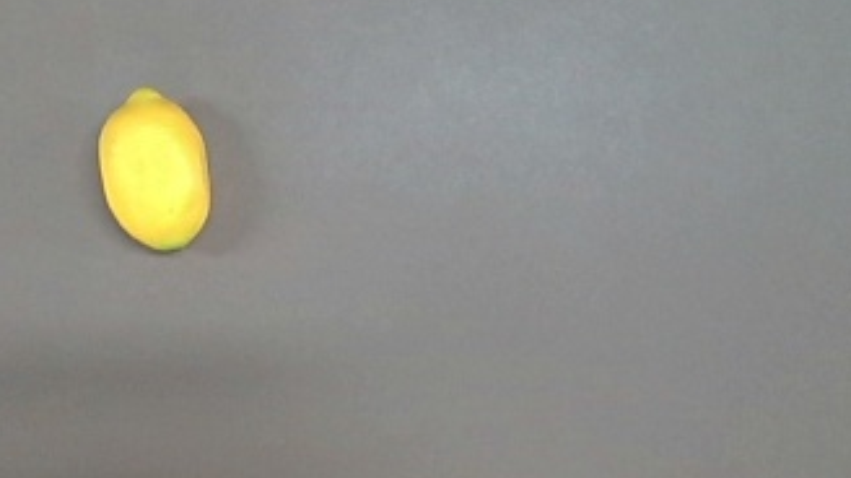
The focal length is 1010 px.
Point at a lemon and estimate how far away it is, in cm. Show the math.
Pixel: (156, 172)
Edge pixels: (154, 92), (154, 248)
Apparent span = 248 - 92 = 156 px
True span ≈ 8.7 cm
Depth = focal length × true span / apparent span = 1010 × 8.7 / 156 = 56.3 cm
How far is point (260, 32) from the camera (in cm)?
59.3
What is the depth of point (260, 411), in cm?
63.4
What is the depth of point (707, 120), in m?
0.592
